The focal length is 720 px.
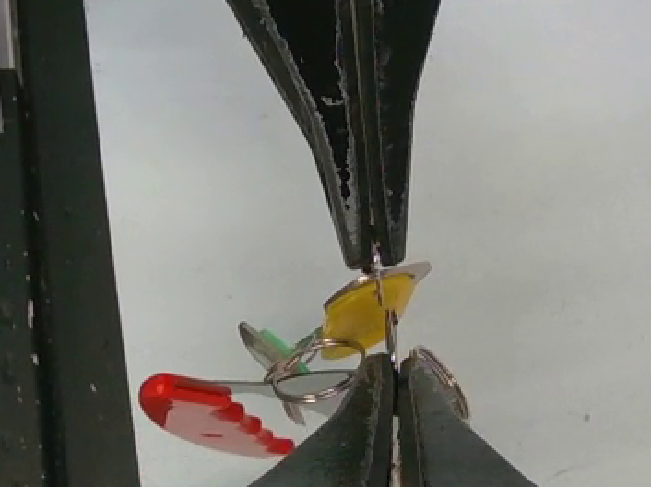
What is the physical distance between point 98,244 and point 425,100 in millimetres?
223

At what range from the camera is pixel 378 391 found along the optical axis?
0.117m

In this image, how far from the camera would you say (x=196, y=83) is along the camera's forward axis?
0.461 m

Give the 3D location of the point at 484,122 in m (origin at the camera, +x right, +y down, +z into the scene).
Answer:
(0.106, -0.080, 0.478)

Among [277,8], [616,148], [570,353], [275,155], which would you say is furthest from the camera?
[616,148]

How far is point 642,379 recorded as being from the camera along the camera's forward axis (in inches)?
16.36

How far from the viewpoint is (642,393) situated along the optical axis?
1.350 ft

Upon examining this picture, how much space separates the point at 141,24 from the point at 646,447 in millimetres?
402

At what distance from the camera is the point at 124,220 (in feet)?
1.375

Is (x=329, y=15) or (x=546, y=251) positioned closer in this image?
(x=329, y=15)

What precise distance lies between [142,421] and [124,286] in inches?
2.93

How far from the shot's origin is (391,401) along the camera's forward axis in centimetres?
11.3

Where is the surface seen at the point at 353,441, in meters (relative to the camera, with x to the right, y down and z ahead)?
(0.004, 0.026, 0.095)

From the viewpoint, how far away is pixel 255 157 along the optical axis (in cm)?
44.5

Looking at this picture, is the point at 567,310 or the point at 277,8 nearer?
the point at 277,8

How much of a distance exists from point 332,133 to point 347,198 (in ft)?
0.051

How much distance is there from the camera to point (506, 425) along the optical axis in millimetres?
394

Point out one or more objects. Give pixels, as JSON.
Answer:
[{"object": "keyring", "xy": [312, 384]}, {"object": "yellow key", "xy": [355, 314]}]
